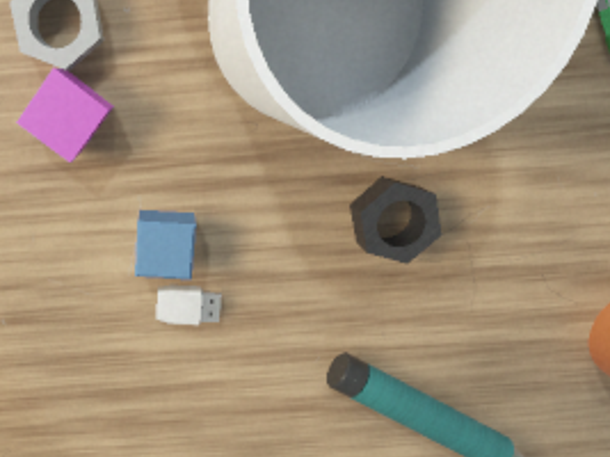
**Tell me the distance from the camera to the marker @ (426, 414).**
~11.9 inches

**Which is the more distant of the plug @ (188, 305) and the block @ (65, 113)?**
the plug

**Compared with point (1, 99), is the nut @ (412, 231) closer to the camera?**
no

